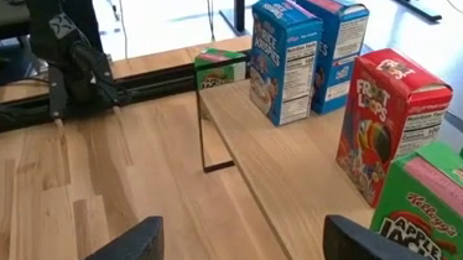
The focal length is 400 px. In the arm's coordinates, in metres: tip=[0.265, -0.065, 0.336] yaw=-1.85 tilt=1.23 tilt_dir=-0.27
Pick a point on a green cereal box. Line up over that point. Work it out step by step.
Green cereal box: at (448, 213)
Where the gripper would land: below the picture
Gap right in the picture ≈ 0.117 m
Gap up in the picture ≈ 0.078 m
Picture right, in the arm's axes = (cos(yaw), sin(yaw)) = (cos(-1.85), sin(-1.85)) = (-0.276, -0.961)
Picture up, in the arm's axes = (-sin(yaw), cos(yaw)) = (0.961, -0.276)
Move = gap right × picture right + gap up × picture up = 0.117 × (-0.276, -0.961) + 0.078 × (0.961, -0.276) = (0.043, -0.134) m
Goal = tip + move = (0.265, -0.065) + (0.043, -0.134) = (0.308, -0.199) m
Length of the move = √(0.043² + (-0.134)²) = 0.141 m
Lined up to begin with (within 0.02 m)? 0.141 ≥ 0.02, so no
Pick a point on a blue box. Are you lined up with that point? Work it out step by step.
Blue box: at (286, 31)
Where the gripper would land: below the picture
Gap right in the picture ≈ 0.060 m
Gap up in the picture ≈ 0.309 m
Picture right, in the arm's axes = (cos(yaw), sin(yaw)) = (cos(-1.85), sin(-1.85)) = (-0.276, -0.961)
Picture up, in the arm's axes = (-sin(yaw), cos(yaw)) = (0.961, -0.276)
Move = gap right × picture right + gap up × picture up = 0.060 × (-0.276, -0.961) + 0.309 × (0.961, -0.276) = (0.280, -0.143) m
Goal = tip + move = (0.265, -0.065) + (0.280, -0.143) = (0.545, -0.208) m
Length of the move = √(0.280² + (-0.143)²) = 0.314 m
Lined up (within 0.02 m)? 0.314 ≥ 0.02, so no
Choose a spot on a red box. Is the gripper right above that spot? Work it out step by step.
Red box: at (399, 98)
Where the gripper would land: below the picture
Gap right in the picture ≈ 0.129 m
Gap up in the picture ≈ 0.192 m
Picture right, in the arm's axes = (cos(yaw), sin(yaw)) = (cos(-1.85), sin(-1.85)) = (-0.276, -0.961)
Picture up, in the arm's axes = (-sin(yaw), cos(yaw)) = (0.961, -0.276)
Move = gap right × picture right + gap up × picture up = 0.129 × (-0.276, -0.961) + 0.192 × (0.961, -0.276) = (0.149, -0.177) m
Goal = tip + move = (0.265, -0.065) + (0.149, -0.177) = (0.414, -0.242) m
Length of the move = √(0.149² + (-0.177)²) = 0.231 m
Lined up (within 0.02 m)? 0.231 ≥ 0.02, so no
